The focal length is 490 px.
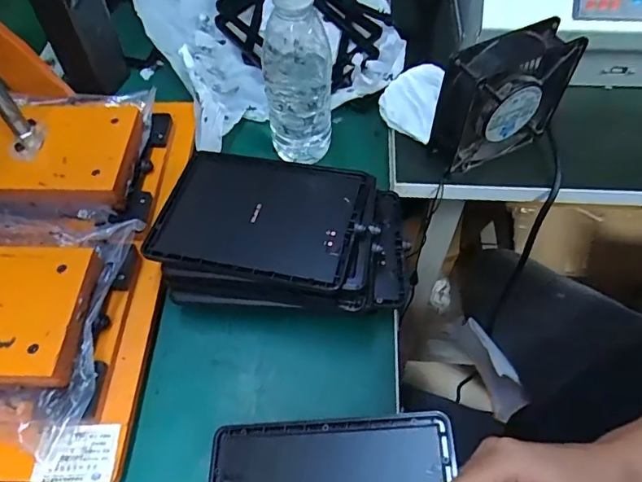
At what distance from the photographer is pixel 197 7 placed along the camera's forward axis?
0.606 meters

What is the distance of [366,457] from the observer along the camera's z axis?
0.317m

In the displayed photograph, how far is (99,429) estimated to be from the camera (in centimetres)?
34.8

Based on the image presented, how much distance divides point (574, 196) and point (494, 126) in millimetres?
115

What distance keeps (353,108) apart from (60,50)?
0.319 meters

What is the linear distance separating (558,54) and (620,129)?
0.251m

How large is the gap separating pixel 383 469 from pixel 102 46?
51.6cm

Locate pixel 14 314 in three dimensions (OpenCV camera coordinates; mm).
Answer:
(-221, 53, 351)

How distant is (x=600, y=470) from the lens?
284 millimetres

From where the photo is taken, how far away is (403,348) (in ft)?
3.404

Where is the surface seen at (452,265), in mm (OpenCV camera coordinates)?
(324, 61, 1202)

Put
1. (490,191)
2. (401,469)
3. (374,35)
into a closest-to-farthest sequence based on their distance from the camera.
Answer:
(401,469) → (490,191) → (374,35)

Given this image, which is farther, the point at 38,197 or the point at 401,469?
the point at 38,197

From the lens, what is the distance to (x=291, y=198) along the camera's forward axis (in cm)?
40.6

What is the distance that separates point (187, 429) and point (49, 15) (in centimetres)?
42.3

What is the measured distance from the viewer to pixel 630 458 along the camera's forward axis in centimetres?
29.4

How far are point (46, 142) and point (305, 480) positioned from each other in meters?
0.363

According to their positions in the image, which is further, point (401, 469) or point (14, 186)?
point (14, 186)

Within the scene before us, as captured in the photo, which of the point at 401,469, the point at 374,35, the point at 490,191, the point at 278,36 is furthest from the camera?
the point at 374,35

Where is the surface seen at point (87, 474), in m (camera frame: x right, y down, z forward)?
(-0.160, 0.160, 0.333)

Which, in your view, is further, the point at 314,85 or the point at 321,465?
the point at 314,85

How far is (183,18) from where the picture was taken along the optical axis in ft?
1.991

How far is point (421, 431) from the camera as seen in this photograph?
317 mm
